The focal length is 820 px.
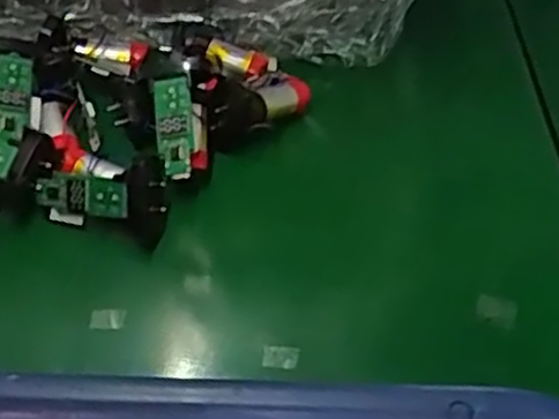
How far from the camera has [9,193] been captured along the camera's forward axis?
330 millimetres

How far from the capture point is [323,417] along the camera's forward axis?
0.243 m

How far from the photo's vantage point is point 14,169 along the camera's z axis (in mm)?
329

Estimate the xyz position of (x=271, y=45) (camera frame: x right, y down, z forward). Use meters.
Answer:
(-0.004, -0.081, 0.401)

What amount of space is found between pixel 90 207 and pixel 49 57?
0.082 meters

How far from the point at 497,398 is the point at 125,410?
0.357 ft

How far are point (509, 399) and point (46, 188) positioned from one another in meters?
0.192

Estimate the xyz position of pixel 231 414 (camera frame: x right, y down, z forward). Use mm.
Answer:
(-14, 60, 244)

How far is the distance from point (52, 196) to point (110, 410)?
112mm

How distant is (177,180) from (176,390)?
0.110 meters

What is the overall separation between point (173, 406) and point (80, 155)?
13.5 centimetres

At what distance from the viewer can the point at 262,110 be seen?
0.354 meters

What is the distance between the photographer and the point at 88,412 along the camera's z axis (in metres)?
0.246

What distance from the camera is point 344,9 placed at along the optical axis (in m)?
0.384

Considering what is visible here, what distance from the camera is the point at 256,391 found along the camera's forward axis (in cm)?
24.6

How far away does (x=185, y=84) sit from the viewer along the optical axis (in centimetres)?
34.0

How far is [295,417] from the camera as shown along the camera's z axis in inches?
9.57

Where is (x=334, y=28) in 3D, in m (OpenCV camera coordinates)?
(0.026, -0.087, 0.392)
